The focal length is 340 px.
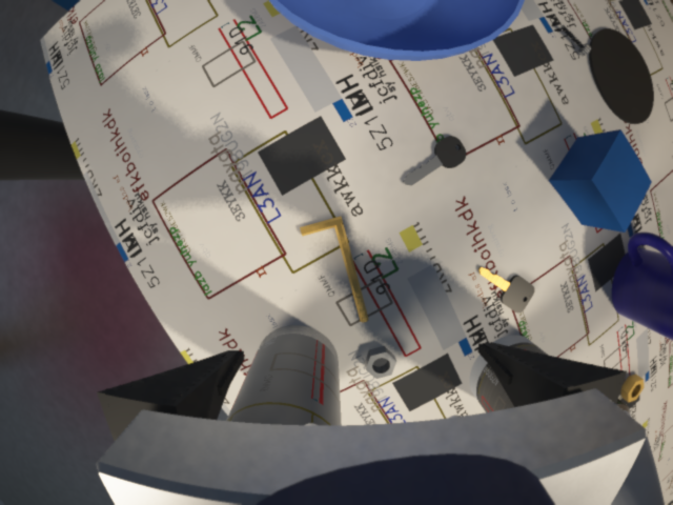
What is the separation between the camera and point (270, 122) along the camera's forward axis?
0.204m

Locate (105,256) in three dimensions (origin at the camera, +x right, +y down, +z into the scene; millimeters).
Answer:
(-915, 15, 1124)

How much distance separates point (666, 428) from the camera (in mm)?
271

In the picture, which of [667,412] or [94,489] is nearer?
[667,412]

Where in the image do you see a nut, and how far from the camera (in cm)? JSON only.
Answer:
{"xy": [383, 368], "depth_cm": 22.9}

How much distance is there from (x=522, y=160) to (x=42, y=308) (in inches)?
71.99

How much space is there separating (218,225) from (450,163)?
158mm

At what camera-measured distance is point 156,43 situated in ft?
0.626

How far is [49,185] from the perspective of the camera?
1067 millimetres

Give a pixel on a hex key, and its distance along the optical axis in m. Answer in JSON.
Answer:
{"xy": [346, 258], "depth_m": 0.215}

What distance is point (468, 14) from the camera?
175 mm

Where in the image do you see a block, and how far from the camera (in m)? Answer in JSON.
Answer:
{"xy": [602, 180], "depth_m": 0.164}

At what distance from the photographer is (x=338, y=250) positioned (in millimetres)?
219

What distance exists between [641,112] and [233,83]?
0.345m

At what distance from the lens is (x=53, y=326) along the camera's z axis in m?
1.175

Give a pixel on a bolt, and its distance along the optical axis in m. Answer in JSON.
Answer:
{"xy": [576, 41], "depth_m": 0.186}

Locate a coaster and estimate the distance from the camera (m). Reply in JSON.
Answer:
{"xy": [621, 76], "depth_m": 0.193}

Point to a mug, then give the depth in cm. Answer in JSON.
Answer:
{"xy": [646, 284], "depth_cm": 18.7}

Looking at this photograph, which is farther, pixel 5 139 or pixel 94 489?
pixel 94 489

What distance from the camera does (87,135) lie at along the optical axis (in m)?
0.201

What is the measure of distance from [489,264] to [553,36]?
19.6 cm

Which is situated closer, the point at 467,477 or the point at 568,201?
the point at 467,477

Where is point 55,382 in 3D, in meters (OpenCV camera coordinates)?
(-1.456, 0.672, 1.228)
